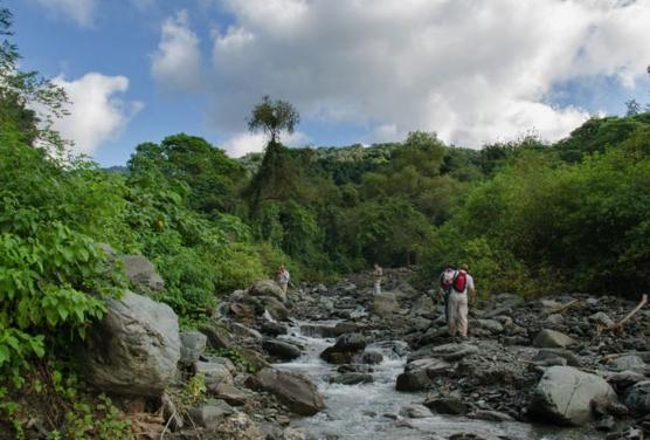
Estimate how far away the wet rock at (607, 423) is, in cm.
805.9
